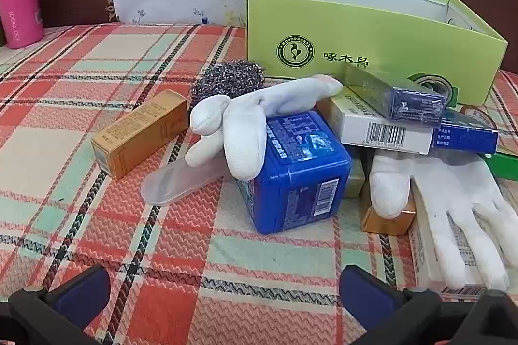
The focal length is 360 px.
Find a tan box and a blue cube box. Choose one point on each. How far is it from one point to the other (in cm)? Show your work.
Tan box: pixel (142, 134), depth ≈ 25.9 cm
Blue cube box: pixel (297, 173), depth ≈ 19.1 cm
Difference in the image plane ≈ 10.4 cm
Depth difference = 25.9 − 19.1 = 6.8 cm
Straight-line distance = √(difference in the image plane² + depth difference²) = √(10.4² + 6.8²) = 12.4 cm
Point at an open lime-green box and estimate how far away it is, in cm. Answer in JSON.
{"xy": [369, 33], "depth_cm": 30.0}
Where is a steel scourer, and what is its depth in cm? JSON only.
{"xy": [232, 79], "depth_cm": 29.3}
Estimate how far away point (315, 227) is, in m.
0.228
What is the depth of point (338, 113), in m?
0.222
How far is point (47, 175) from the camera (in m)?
0.259
